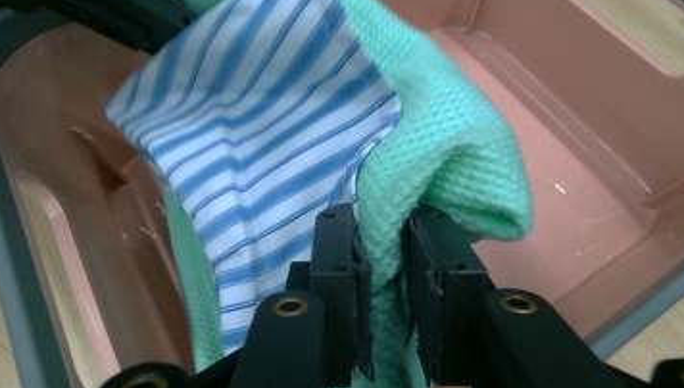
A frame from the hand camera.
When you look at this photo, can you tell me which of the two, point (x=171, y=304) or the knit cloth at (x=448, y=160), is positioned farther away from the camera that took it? Point (x=171, y=304)
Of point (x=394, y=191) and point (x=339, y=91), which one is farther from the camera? Point (x=339, y=91)
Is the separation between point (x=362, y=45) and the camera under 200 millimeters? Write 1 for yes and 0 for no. 1
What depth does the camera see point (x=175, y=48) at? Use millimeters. About 103 millimeters
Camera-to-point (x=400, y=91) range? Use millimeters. About 109 millimeters
